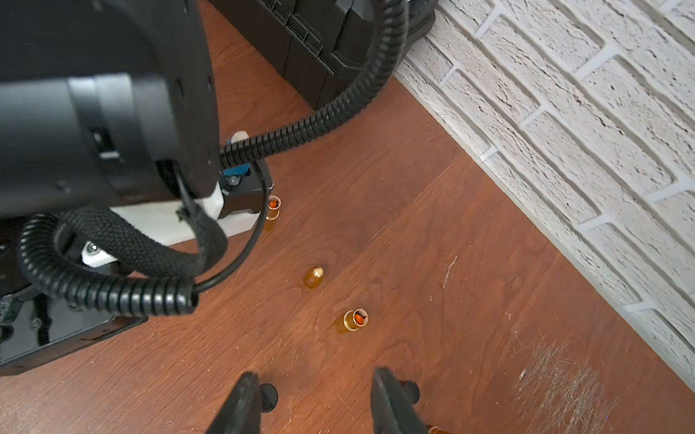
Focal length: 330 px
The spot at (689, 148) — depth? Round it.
About 40 cm
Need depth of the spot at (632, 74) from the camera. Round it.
About 40 cm
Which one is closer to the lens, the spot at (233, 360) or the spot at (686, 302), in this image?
The spot at (233, 360)
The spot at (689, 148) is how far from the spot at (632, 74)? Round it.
About 10 cm
